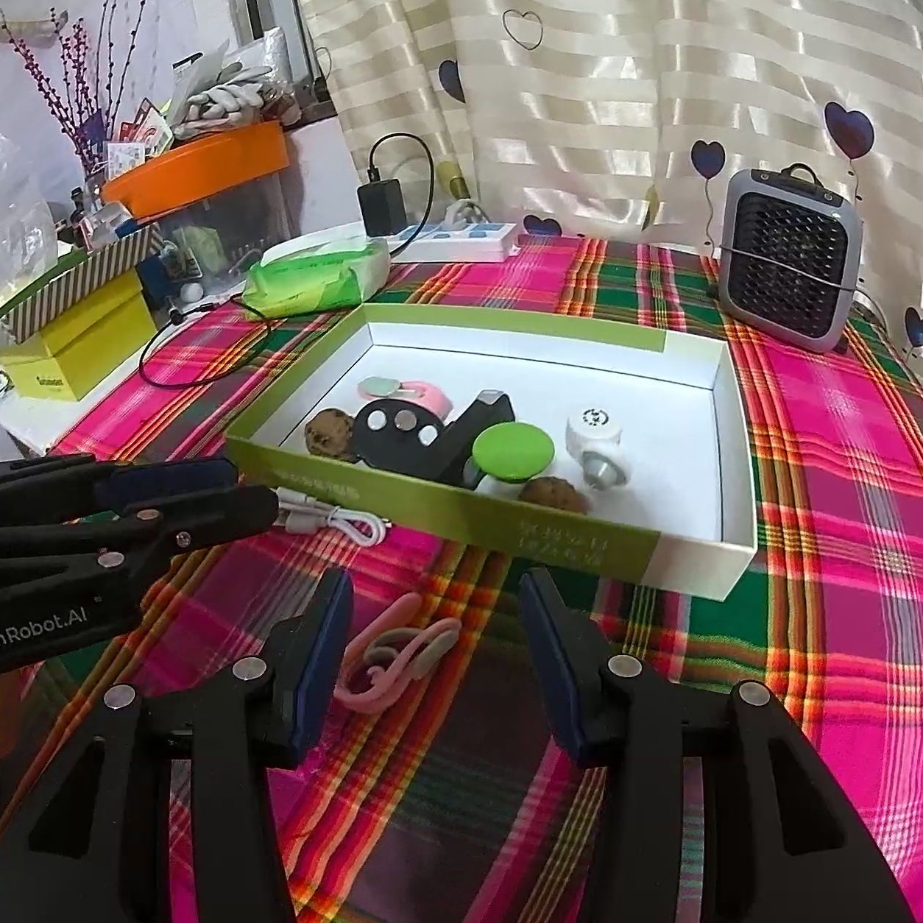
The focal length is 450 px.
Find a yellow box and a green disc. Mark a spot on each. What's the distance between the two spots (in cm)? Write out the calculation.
Yellow box: pixel (59, 363), depth: about 35.5 cm
Green disc: pixel (514, 453), depth: about 18.2 cm
Difference across the image: about 44.6 cm
Depth difference = 35.5 - 18.2 = 17.3 cm
Distance = sqrt(difference across the image^2 + depth difference^2) = sqrt(44.6^2 + 17.3^2) = 47.8 cm
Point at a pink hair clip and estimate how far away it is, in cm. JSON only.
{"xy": [391, 672], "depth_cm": 13.8}
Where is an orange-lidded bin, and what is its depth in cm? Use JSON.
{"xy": [215, 163], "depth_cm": 41.5}
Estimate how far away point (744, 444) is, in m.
0.160
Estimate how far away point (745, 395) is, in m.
0.234
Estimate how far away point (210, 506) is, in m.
0.133
